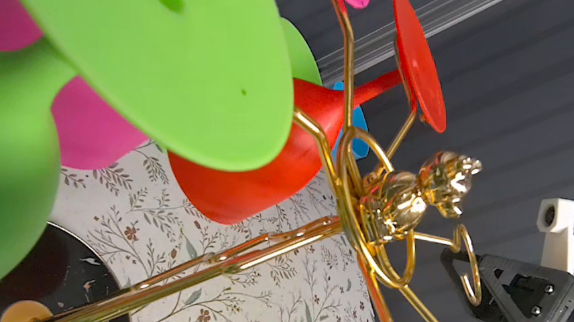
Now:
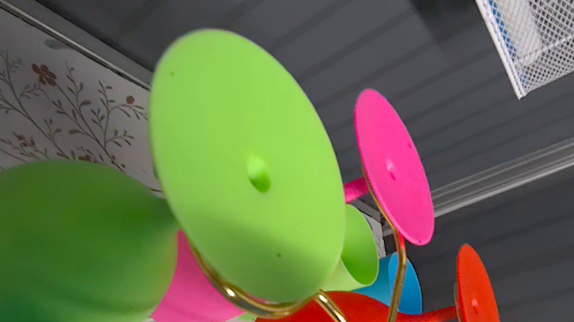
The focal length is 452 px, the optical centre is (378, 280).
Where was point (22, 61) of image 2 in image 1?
out of view
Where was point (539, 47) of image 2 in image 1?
out of view
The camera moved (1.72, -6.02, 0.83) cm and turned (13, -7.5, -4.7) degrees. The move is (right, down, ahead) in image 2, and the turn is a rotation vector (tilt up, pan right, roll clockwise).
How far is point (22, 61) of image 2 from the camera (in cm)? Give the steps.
Same point in image 1: out of view, so can't triangulate
Depth by eye ≈ 38.1 cm
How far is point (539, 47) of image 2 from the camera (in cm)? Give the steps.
Same point in image 1: out of view, so can't triangulate
Depth by eye ≈ 40.5 cm
